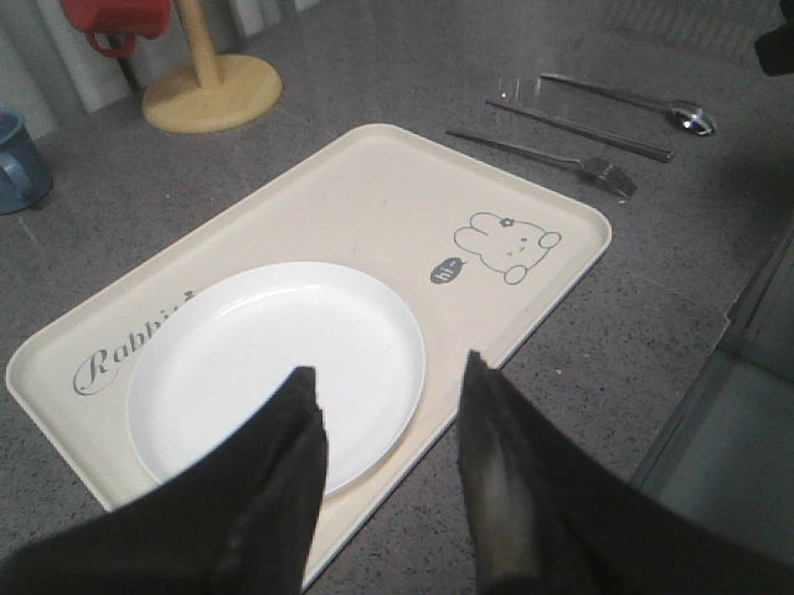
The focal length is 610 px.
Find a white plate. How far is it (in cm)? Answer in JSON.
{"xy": [230, 346], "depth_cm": 41.1}
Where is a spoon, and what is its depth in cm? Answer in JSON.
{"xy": [690, 117], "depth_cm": 56.8}
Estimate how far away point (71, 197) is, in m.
0.557
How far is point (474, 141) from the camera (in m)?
0.577
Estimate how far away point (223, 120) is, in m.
0.619
